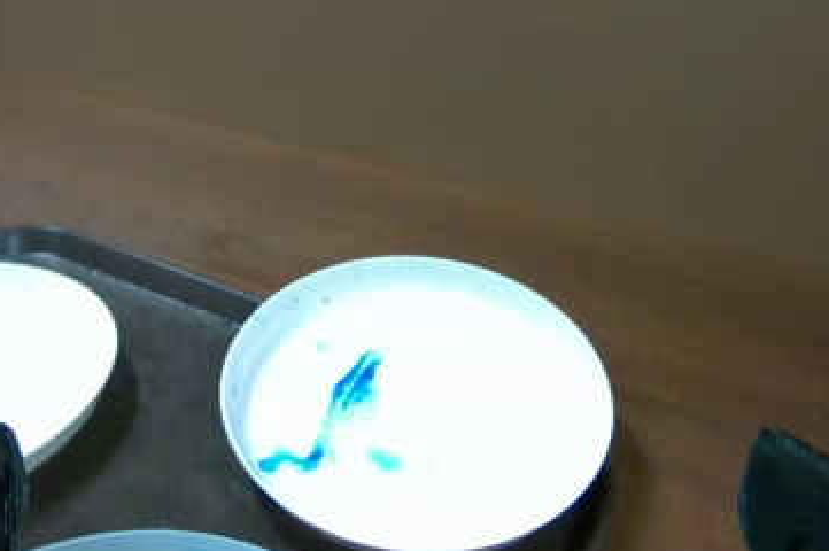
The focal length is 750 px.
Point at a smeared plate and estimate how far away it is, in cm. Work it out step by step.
Position in the image: (419, 405)
Opposite edges: (223, 408), (611, 408)
Apparent size = 611 - 223 = 388 px
Actual size ≈ 17.8 cm
Distance from the camera = focal length * actual size / apparent size = 750 * 17.8 / 388 = 34.4 cm
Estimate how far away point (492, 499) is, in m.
0.318
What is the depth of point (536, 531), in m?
0.285
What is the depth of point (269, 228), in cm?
54.7
